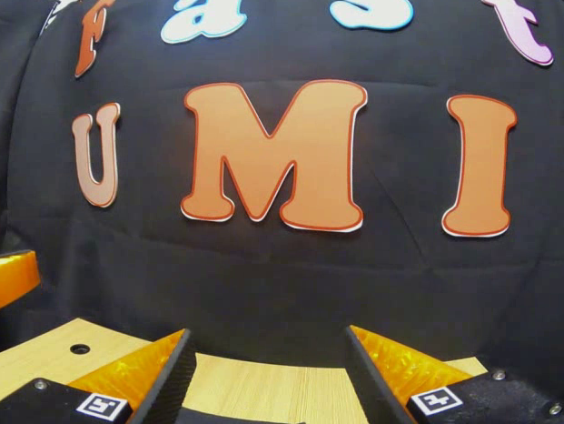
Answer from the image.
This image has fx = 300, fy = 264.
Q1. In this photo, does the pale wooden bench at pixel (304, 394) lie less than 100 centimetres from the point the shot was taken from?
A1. Yep.

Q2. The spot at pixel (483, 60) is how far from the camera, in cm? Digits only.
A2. 44.7

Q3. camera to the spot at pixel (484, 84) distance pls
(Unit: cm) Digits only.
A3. 45.7

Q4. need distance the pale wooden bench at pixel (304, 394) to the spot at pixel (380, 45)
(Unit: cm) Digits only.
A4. 85.8

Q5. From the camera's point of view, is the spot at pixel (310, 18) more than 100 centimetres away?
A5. Nope.

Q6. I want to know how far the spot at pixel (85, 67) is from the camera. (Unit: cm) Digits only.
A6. 63.3

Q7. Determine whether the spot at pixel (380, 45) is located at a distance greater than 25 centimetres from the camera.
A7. Yep.

